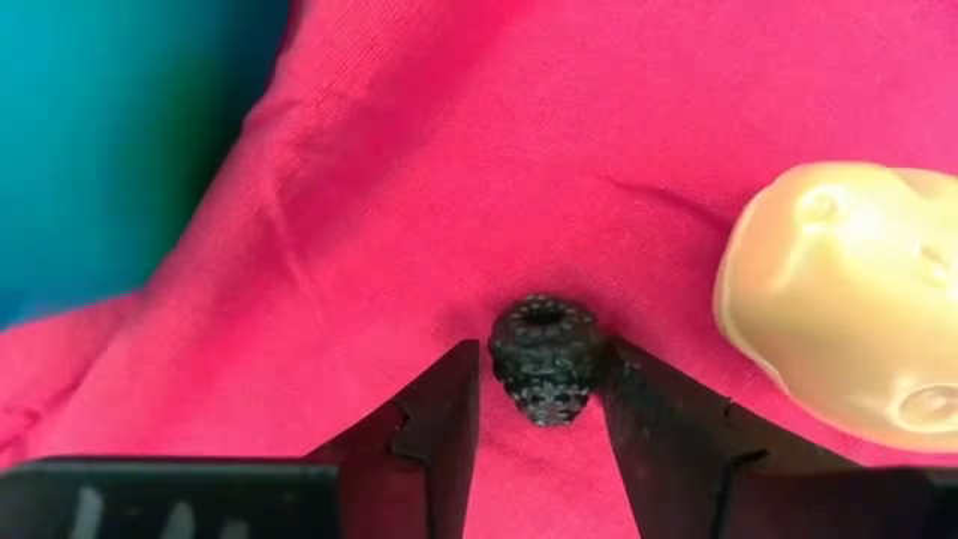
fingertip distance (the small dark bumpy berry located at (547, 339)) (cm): 1.8
